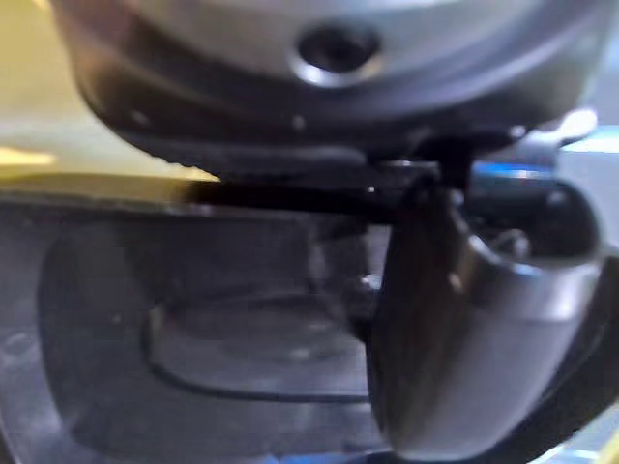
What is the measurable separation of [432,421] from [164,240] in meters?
0.080

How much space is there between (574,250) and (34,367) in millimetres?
148

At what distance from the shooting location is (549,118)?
0.045m

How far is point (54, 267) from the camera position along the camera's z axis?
0.087 metres

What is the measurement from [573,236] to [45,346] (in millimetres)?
144

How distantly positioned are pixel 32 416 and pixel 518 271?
15.0cm

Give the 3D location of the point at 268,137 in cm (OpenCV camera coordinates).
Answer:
(-1.0, -2.0, 4.9)

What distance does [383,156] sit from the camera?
62 millimetres

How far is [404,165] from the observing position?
0.209 feet

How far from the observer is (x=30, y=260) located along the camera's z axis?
0.272ft

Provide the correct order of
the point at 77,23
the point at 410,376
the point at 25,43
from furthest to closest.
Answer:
the point at 25,43, the point at 410,376, the point at 77,23

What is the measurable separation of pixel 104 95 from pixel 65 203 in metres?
0.046

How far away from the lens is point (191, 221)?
81 millimetres

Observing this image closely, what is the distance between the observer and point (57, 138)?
0.306ft

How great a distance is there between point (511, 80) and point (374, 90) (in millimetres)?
19

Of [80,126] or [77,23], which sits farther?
[80,126]

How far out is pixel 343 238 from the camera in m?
0.088

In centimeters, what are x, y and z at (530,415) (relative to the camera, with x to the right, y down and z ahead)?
(9.0, 7.2, 13.4)

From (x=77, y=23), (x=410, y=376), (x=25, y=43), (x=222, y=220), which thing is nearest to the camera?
(x=77, y=23)

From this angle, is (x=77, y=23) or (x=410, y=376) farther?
(x=410, y=376)

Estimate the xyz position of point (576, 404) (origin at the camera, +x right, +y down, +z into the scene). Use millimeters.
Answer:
(120, 73, 145)

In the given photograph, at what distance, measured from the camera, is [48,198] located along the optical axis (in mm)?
73

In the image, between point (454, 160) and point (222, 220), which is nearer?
point (454, 160)
